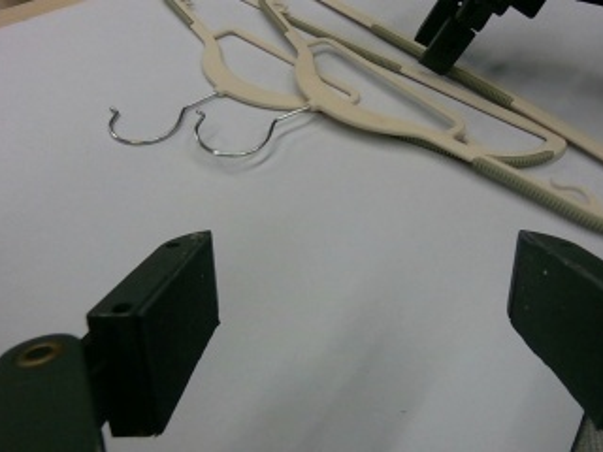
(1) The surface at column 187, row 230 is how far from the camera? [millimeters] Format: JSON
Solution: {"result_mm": 222}
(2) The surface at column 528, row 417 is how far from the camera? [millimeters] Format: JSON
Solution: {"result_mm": 157}
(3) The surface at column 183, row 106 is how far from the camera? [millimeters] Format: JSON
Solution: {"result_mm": 296}
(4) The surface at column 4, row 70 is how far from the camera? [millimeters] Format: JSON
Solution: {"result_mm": 326}
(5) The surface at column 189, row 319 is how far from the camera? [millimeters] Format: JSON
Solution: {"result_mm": 84}
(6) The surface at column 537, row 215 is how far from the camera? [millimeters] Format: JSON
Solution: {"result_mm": 226}
